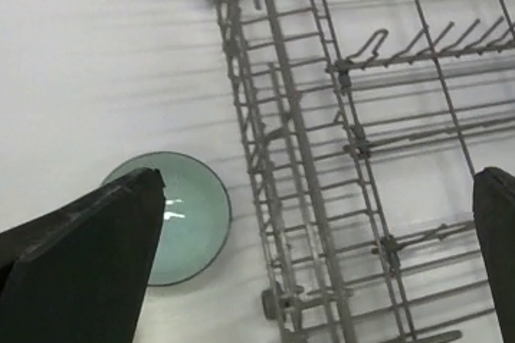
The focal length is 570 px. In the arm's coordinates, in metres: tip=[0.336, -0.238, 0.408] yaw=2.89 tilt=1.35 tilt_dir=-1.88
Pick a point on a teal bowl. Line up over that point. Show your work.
Teal bowl: pixel (197, 209)
Going straight down, the gripper lands at: (226, 325)
Gap right in the picture ≈ -0.035 m
Gap up in the picture ≈ 0.091 m
Picture right, in the arm's axes = (cos(yaw), sin(yaw)) = (cos(2.89), sin(2.89)) = (-0.969, 0.249)
Picture up, in the arm's axes = (-sin(yaw), cos(yaw)) = (-0.249, -0.969)
Move = gap right * picture right + gap up * picture up = -0.035 * (-0.969, 0.249) + 0.091 * (-0.249, -0.969) = (0.011, -0.097) m
Goal = tip + move = (0.336, -0.238) + (0.011, -0.097) = (0.347, -0.335) m
Length of the move = sqrt(0.011^2 + (-0.097)^2) = 0.098 m
Lined up before moving (within 0.02 m)? 0.098 >= 0.02, so no
